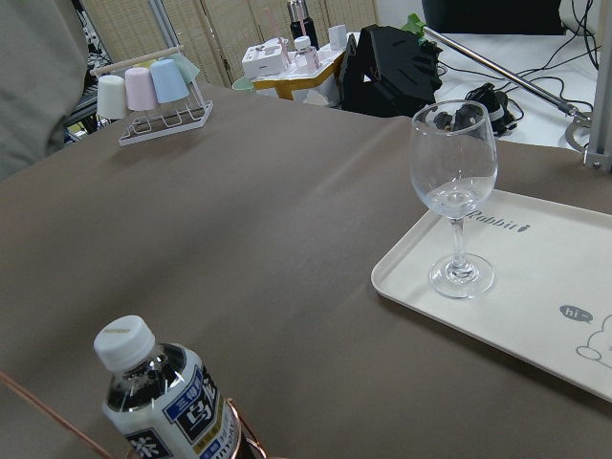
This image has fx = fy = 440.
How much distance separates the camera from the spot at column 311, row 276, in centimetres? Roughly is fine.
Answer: Approx. 56 centimetres.
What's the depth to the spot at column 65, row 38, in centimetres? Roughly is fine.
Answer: Approx. 167 centimetres.
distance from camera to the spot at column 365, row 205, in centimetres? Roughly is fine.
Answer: Approx. 65 centimetres.
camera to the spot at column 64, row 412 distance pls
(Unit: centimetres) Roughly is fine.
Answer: Approx. 50 centimetres.
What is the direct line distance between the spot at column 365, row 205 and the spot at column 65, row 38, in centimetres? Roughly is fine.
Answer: Approx. 158 centimetres.
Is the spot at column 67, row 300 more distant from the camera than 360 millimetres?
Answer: Yes.
